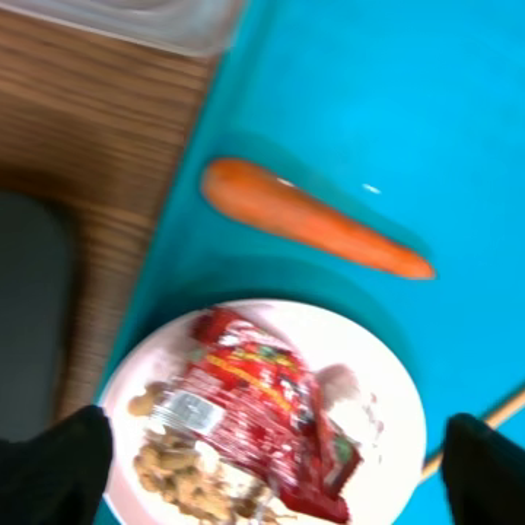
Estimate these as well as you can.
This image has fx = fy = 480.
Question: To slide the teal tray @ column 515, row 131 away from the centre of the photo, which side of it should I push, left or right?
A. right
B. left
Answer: B. left

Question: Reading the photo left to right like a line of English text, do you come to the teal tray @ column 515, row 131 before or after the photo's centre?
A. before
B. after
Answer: B. after

